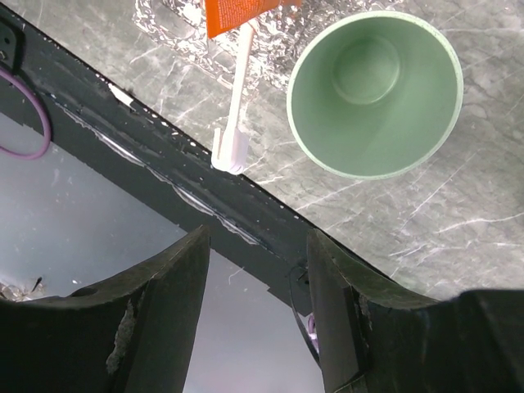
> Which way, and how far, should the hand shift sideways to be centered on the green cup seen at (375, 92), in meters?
0.098 meters right
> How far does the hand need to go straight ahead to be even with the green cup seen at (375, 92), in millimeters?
roughly 169 millimeters
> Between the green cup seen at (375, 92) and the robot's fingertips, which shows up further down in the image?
the robot's fingertips
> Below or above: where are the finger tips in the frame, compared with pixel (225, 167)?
below
